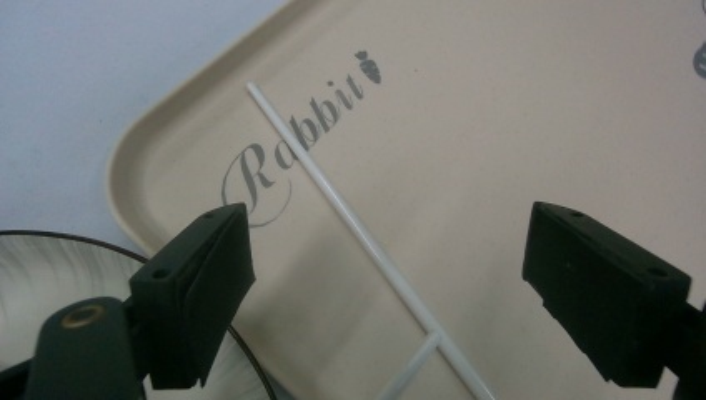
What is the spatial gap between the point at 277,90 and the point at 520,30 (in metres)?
0.137

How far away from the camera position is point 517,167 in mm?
170

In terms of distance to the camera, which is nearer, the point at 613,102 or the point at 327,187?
the point at 327,187

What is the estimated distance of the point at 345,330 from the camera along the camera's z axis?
138 millimetres

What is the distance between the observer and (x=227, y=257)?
8.2cm

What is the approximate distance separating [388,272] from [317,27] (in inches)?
4.96

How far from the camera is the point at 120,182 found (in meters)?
0.140

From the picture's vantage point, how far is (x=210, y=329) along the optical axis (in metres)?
0.073

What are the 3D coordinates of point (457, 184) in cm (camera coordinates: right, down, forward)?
(4.7, -0.7, 16.3)

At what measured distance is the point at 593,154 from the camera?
0.177 meters

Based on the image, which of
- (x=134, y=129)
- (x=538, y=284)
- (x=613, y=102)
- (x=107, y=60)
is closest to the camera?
(x=538, y=284)

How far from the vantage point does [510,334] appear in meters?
0.145

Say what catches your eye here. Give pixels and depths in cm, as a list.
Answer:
- stick (350, 217): 15.2 cm
- tray (132, 167): 14.6 cm

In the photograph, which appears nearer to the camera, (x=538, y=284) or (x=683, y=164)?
(x=538, y=284)

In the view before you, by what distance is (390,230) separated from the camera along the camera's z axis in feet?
0.502

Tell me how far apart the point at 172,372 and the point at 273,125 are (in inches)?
4.61

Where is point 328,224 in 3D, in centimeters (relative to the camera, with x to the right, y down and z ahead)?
(-1.0, 1.0, 15.1)

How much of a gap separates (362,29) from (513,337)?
160 millimetres
